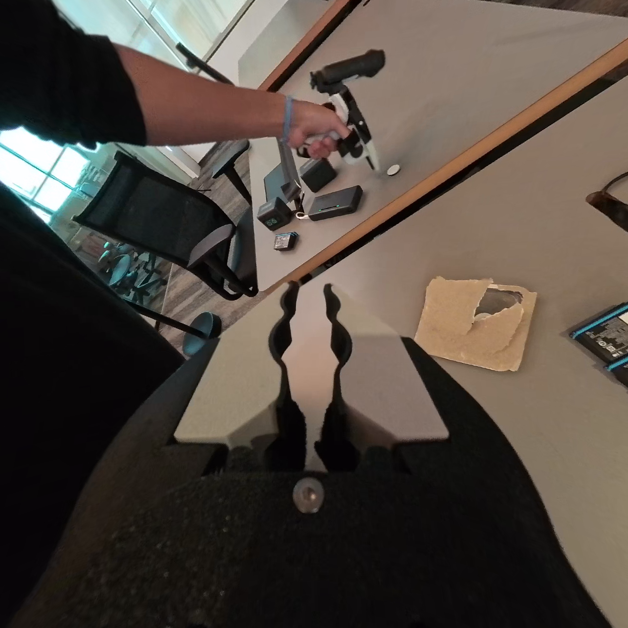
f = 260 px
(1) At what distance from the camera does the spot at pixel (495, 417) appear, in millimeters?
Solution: ~309 mm
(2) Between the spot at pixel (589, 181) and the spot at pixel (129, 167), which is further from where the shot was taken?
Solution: the spot at pixel (129, 167)
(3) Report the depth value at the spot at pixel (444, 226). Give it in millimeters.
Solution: ~457 mm
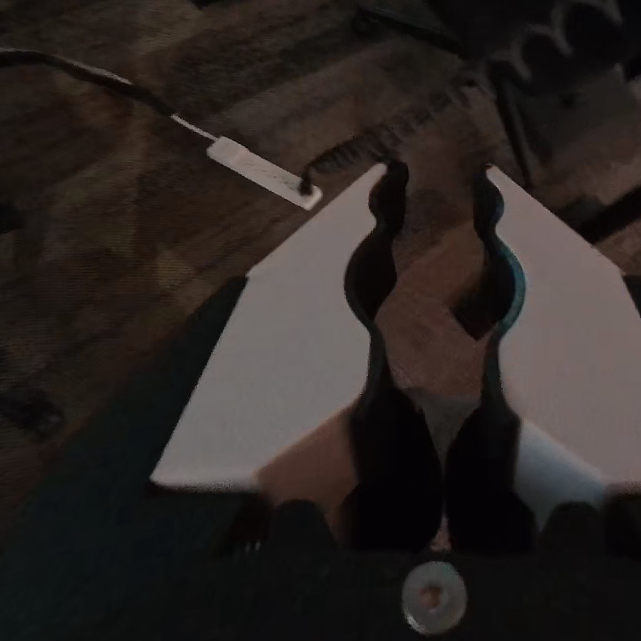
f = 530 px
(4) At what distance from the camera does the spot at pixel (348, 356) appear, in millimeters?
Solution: ~83 mm
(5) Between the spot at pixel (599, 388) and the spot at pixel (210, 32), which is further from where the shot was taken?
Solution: the spot at pixel (210, 32)
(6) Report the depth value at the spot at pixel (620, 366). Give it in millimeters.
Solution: ~73 mm
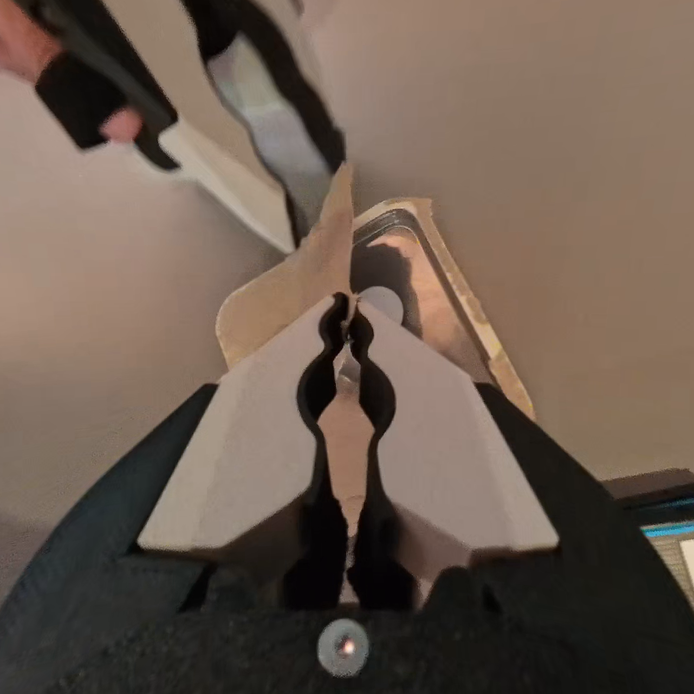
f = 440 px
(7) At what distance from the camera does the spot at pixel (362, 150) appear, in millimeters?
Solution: ~225 mm
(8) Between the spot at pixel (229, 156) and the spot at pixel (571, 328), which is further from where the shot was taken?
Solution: the spot at pixel (571, 328)
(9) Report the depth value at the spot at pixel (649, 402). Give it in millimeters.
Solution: ~167 mm
